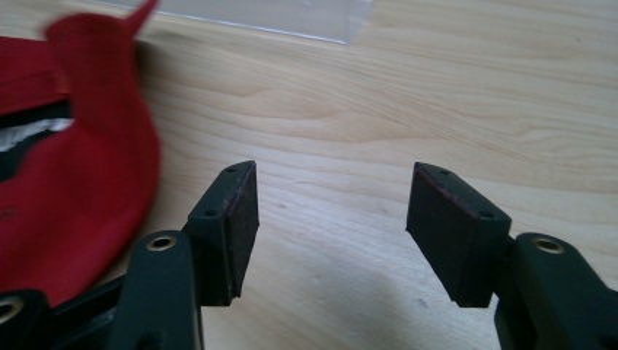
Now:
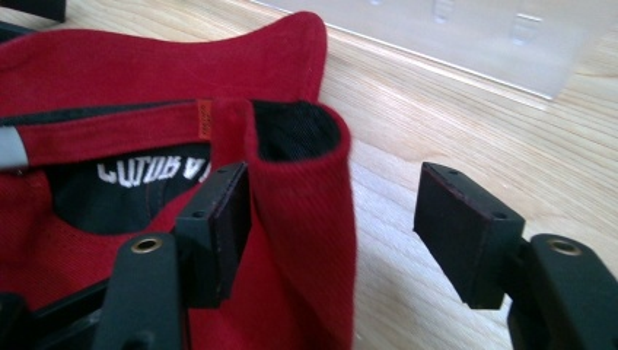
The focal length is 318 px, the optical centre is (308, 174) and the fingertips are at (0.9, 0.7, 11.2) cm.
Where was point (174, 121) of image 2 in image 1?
[36, 86]
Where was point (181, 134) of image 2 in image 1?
[43, 97]
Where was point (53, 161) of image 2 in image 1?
out of view
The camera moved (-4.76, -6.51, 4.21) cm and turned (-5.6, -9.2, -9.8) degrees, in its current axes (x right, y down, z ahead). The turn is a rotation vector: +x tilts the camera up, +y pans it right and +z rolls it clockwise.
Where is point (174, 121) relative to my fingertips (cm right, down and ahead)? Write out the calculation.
Same point in image 1: (36, 86)
Lens distortion: small
Without the rotation = (36, 86) rotated by (5.6, 9.2, 9.8) degrees = (126, 25)
Parallax in y = 25 - 121 = -96 px
Pixels from centre = 25 - 174 = -149 px
Depth = (focal length · move down - pixels from centre · move ahead) / parallax = (318 · (-6.51) - (-149) · 4.21) / (-96) = (-2070.18 - (-627.29)) / (-96) = -1442.89 / (-96) = 15.0 cm
Right of the camera = (x - centre x) · depth / focal length = (174 - 308) · 15.0 / 318 = -6.3 cm
Down from the camera = (y - centre y) · depth / focal length = (121 - 174) · 15.0 / 318 = -2.5 cm
Offset = (right, down, depth) - fingertips = (-6.3, -2.5, 15.0) - (0.9, 0.7, 11.2) = (-7.2, -3.2, 3.8) cm
Between the fingers? no
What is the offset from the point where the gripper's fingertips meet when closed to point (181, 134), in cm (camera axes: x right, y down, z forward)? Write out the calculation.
Same point in image 1: (43, 97)
Lens distortion: small
Without the rotation = (43, 97) rotated by (5.6, 9.2, 9.8) degrees = (130, 36)
Parallax in y = 36 - 134 = -98 px
Pixels from centre = 36 - 174 = -138 px
Depth = (focal length · move down - pixels from centre · move ahead) / parallax = (318 · (-6.51) - (-138) · 4.21) / (-98) = (-2070.18 - (-580.98)) / (-98) = -1489.2 / (-98) = 15.2 cm
Right of the camera = (x - centre x) · depth / focal length = (181 - 308) · 15.2 / 318 = -6.1 cm
Down from the camera = (y - centre y) · depth / focal length = (134 - 174) · 15.2 / 318 = -1.9 cm
Offset = (right, down, depth) - fingertips = (-6.1, -1.9, 15.2) - (0.9, 0.7, 11.2) = (-7.0, -2.6, 4.0) cm
Between the fingers? no
